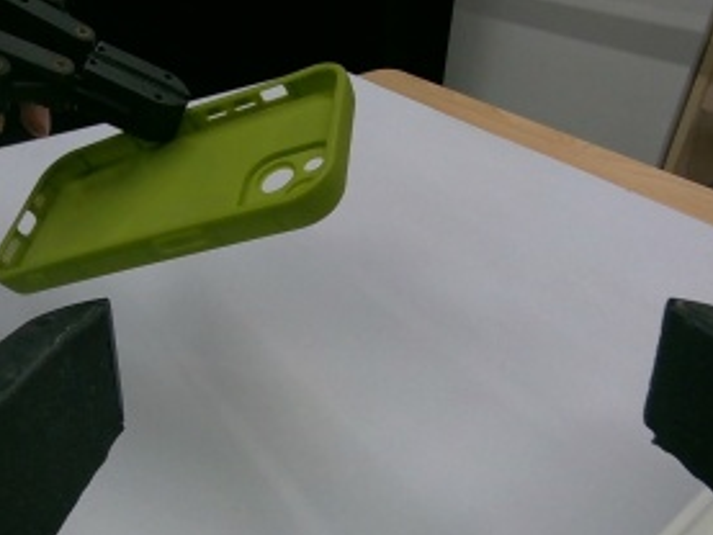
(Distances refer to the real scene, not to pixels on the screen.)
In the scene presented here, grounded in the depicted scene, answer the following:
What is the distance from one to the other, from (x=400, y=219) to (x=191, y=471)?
238 millimetres

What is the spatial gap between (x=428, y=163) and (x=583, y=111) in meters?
1.25

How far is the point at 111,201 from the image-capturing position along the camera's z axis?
8.95 inches

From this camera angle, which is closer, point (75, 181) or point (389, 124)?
point (75, 181)

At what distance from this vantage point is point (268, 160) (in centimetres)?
20.5

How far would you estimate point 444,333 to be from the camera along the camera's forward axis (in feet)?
1.05

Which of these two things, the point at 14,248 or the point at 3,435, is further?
the point at 14,248

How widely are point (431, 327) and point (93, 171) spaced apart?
0.20m

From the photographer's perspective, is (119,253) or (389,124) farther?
(389,124)

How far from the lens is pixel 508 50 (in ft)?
5.38

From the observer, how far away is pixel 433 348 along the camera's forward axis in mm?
311

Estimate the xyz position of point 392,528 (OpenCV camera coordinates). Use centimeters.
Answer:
(1.5, 10.8, 22.8)

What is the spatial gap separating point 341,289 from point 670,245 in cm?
22.9

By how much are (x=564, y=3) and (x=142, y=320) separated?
1.50 metres

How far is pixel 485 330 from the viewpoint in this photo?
1.061 feet

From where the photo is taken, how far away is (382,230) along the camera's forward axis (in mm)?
407

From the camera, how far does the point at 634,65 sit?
4.633 feet

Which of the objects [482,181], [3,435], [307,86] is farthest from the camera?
[482,181]

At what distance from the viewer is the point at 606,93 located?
149.0cm

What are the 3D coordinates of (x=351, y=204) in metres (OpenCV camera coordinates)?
(-0.004, -0.049, 0.435)

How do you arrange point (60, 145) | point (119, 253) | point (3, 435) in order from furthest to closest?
point (60, 145) > point (119, 253) > point (3, 435)

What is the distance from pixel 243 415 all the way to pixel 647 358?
0.709 ft

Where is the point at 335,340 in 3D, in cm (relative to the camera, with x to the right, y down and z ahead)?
(-1.2, 4.1, 31.5)
